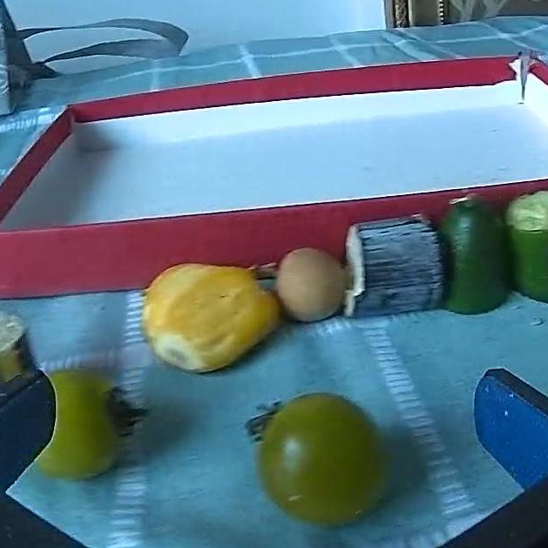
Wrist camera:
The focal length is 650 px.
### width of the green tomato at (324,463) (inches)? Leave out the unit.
1.2

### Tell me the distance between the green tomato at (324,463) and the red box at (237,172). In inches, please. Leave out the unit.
9.2

